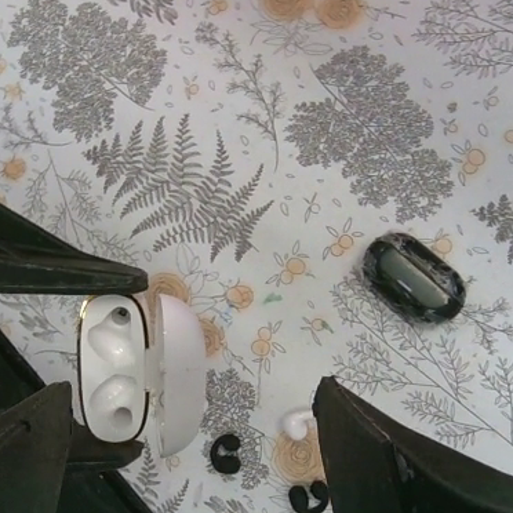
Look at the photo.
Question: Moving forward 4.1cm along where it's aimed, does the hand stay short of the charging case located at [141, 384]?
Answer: nope

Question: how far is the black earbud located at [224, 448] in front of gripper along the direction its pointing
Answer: 9.5cm

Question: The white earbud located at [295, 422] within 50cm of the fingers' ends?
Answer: yep

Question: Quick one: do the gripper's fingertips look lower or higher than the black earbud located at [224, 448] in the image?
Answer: higher

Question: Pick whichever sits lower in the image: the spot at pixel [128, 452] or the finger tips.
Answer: the spot at pixel [128, 452]

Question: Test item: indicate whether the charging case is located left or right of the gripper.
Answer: left

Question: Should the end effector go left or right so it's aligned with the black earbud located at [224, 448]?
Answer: right

